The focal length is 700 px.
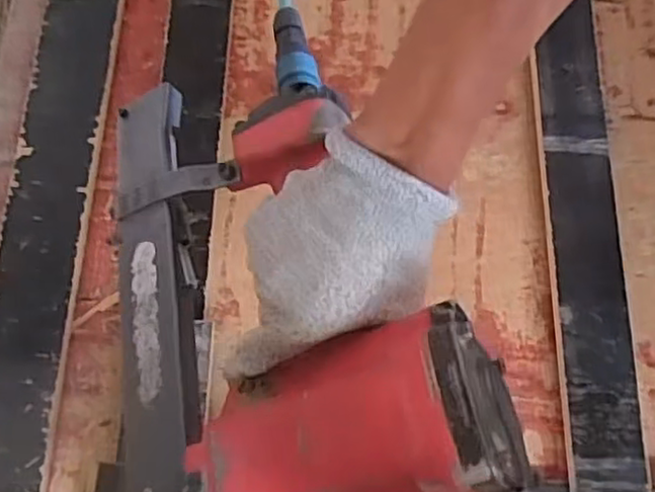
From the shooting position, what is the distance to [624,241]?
66.5 cm

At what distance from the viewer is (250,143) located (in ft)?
1.38

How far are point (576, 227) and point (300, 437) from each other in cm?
40.3

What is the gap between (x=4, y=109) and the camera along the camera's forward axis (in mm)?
670

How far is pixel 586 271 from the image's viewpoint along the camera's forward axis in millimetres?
627

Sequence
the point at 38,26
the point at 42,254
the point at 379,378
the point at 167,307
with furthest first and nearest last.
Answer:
the point at 38,26
the point at 42,254
the point at 167,307
the point at 379,378

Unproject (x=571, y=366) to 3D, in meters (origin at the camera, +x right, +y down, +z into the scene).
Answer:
(0.207, 0.103, 0.601)

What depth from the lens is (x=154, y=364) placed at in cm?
40.6

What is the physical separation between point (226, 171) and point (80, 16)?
14.05 inches

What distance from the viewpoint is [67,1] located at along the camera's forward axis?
697 mm

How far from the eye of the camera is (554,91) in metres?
0.68

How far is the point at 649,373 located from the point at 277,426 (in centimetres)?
43.4

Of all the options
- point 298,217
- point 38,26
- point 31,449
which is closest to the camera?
point 298,217

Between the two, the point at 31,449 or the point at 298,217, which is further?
the point at 31,449

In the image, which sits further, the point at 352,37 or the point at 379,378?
the point at 352,37

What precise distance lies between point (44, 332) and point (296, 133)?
32.0cm

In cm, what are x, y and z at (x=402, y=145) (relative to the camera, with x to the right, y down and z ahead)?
(3.7, -4.9, 34.9)

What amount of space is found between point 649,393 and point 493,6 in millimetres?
442

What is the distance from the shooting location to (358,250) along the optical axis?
0.35m

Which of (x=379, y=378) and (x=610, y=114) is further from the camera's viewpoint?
(x=610, y=114)

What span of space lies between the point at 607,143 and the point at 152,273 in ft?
1.52

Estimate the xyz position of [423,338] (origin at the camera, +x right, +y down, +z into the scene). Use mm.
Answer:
(43, 42, 316)

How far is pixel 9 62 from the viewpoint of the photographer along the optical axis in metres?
0.69
